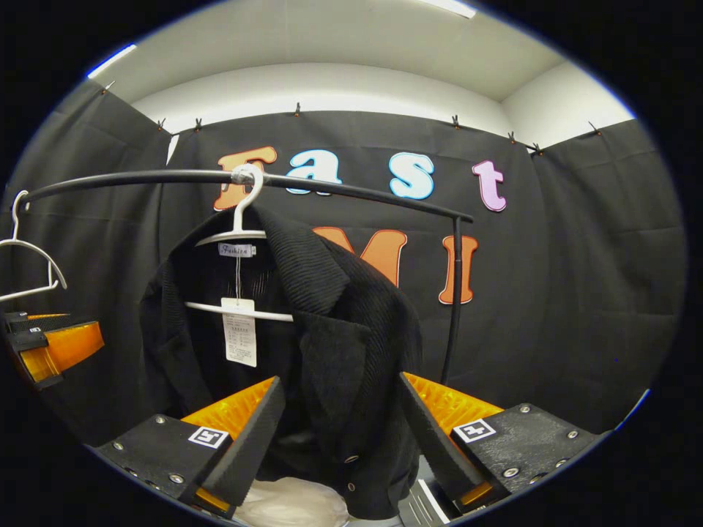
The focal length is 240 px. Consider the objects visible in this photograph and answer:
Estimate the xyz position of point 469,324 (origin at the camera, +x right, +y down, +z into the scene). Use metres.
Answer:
(0.510, 0.292, 0.880)

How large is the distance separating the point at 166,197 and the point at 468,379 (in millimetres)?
1826

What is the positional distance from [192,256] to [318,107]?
45.23 inches

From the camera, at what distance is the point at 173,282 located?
0.807 ft

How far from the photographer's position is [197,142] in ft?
3.004

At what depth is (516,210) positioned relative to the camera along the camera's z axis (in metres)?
0.888

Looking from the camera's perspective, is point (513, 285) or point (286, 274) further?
point (513, 285)

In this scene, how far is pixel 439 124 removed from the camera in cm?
92.6

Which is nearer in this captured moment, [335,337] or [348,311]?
[335,337]

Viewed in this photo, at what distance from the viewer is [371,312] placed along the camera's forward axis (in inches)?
8.41

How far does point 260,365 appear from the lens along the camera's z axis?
0.257 metres

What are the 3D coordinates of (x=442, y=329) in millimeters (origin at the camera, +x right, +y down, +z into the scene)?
(374, 297, 861)

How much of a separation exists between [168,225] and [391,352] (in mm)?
1205

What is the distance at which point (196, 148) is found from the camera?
35.97 inches

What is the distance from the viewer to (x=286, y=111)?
37.29 inches

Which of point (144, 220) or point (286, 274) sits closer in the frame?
point (286, 274)

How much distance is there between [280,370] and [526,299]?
44.19 inches

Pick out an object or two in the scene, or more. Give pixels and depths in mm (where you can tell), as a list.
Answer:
- bare hanger [28,256]
- hamper [292,505]
- jacket [340,344]: 184 mm
- tag [239,331]: 267 mm
